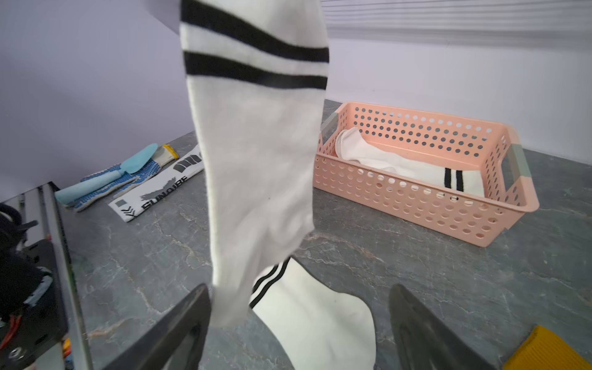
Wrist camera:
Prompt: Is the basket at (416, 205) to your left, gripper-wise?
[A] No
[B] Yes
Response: [A] No

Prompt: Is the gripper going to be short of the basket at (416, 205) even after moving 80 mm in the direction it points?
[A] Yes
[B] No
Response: [A] Yes

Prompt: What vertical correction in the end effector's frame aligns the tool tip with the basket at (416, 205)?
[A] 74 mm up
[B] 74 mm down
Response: [B] 74 mm down

